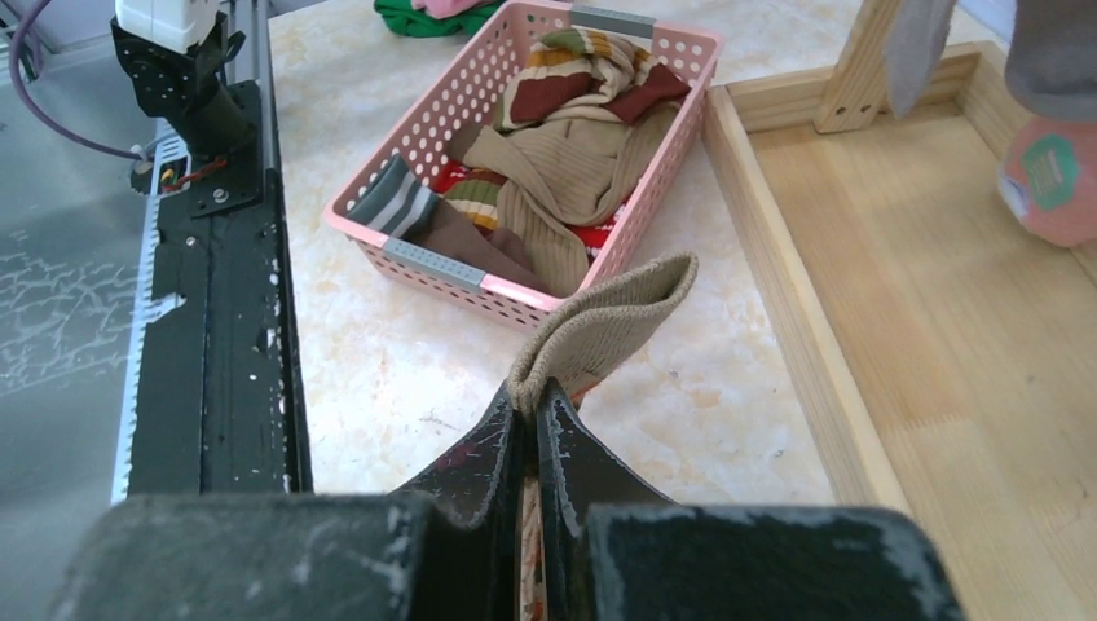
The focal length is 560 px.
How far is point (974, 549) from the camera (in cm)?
31.5
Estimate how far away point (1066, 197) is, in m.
0.34
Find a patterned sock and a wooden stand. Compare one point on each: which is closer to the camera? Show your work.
Patterned sock: pixel (393, 207), depth ≈ 43.6 cm
Wooden stand: pixel (930, 307), depth ≈ 39.3 cm
Depths: 39.3 < 43.6
Answer: wooden stand
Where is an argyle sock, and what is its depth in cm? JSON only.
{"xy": [607, 320], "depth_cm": 13.7}
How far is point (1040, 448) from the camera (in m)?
0.34
